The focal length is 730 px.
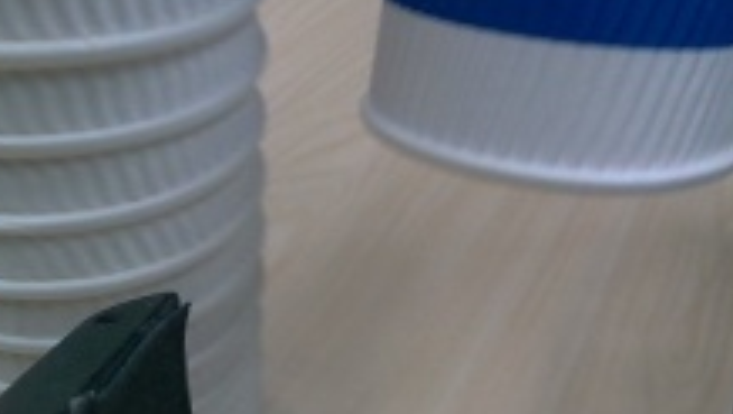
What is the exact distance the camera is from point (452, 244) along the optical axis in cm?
30.9

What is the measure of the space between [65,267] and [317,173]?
0.216 meters

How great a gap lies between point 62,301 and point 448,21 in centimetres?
8.4

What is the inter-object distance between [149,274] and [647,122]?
0.297 ft

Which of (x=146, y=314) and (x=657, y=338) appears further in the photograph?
(x=657, y=338)

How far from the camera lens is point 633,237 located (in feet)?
1.087

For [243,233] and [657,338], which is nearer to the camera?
[243,233]

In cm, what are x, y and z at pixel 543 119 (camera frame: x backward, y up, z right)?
(-11.3, 1.3, 2.7)

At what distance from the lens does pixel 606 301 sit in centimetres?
29.2

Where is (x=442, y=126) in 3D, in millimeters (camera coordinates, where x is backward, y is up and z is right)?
(-120, 13, 12)

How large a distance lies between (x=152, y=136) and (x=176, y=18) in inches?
0.76

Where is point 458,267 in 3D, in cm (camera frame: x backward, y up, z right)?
(-29.7, -2.5, 3.8)

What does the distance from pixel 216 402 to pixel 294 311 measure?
3.64 inches

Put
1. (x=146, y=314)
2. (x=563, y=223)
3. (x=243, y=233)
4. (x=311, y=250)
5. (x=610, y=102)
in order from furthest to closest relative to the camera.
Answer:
(x=563, y=223), (x=311, y=250), (x=243, y=233), (x=610, y=102), (x=146, y=314)

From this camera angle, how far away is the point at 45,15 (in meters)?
0.106

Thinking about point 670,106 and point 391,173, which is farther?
point 391,173

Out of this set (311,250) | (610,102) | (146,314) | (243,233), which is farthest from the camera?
(311,250)

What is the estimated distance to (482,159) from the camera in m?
0.117

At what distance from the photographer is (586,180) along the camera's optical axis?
11.3 cm

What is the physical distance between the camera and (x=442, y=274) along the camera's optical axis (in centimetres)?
29.2

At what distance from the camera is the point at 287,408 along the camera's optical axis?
22.9cm

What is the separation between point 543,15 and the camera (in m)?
0.110
